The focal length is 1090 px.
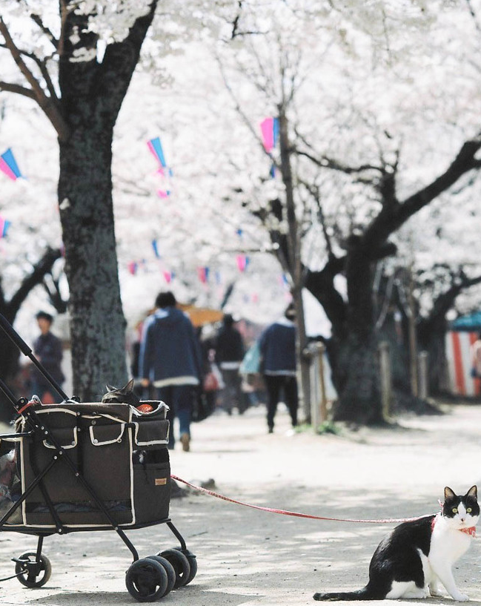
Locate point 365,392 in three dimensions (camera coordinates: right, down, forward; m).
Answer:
(2.02, 1.44, 17.66)

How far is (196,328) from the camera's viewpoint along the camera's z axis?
26.0 m

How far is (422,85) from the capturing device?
17228 millimetres

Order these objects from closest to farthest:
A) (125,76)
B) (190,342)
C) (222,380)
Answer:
(125,76) < (190,342) < (222,380)

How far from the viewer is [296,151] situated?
53.3ft

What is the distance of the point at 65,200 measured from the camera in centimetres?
918

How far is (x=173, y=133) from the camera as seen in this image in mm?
20023

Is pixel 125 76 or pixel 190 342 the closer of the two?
pixel 125 76

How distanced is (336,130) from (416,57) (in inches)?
216

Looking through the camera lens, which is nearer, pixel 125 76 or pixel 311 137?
pixel 125 76

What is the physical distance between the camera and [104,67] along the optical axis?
9.20m

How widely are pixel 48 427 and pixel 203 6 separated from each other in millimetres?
5325

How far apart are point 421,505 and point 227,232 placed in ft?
39.4

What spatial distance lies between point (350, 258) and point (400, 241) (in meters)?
7.05

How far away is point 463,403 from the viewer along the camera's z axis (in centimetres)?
2929

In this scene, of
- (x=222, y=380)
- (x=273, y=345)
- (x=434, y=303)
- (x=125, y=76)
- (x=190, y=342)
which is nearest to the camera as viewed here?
(x=125, y=76)

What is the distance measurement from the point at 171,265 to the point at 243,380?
11.0ft

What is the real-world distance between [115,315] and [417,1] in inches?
154

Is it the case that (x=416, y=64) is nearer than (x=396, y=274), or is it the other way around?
(x=416, y=64)

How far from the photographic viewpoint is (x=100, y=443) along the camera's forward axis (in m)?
5.33

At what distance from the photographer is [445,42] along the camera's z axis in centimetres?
1656

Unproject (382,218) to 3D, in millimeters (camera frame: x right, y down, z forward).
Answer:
(2216, -1322, 17061)

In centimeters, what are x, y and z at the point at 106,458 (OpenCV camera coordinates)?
(-66, 76, 534)
